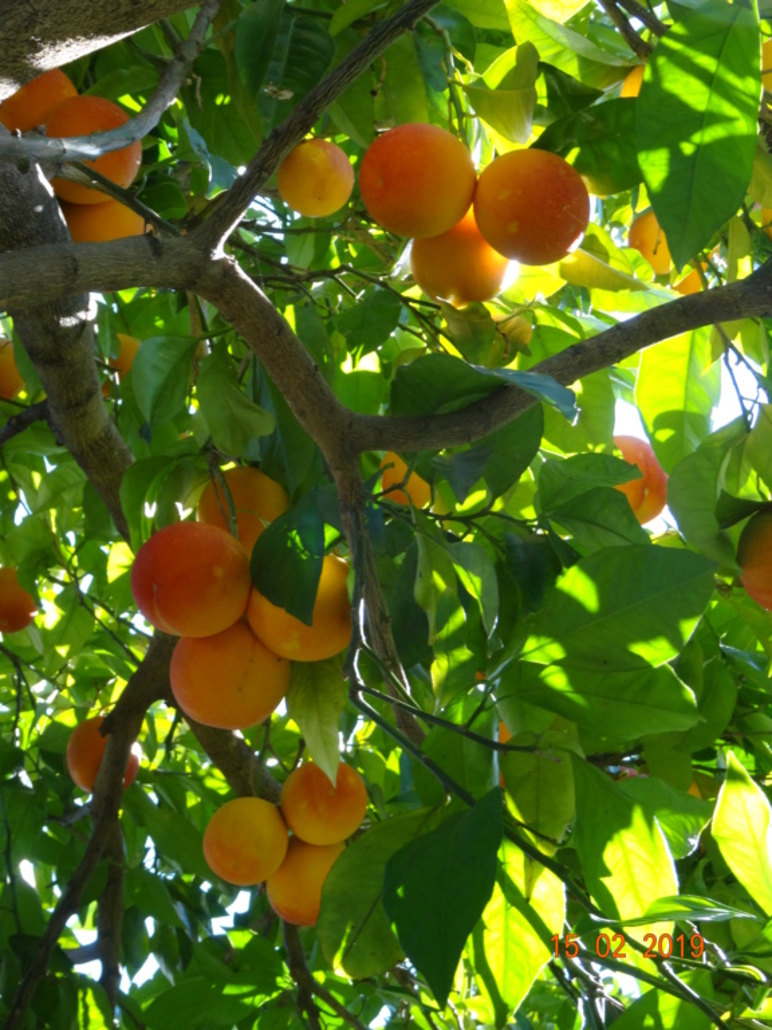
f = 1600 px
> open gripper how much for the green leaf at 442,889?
5.4 cm
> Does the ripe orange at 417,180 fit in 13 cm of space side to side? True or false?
True
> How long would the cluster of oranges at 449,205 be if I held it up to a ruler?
20.4 cm
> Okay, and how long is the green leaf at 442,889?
10.1 cm
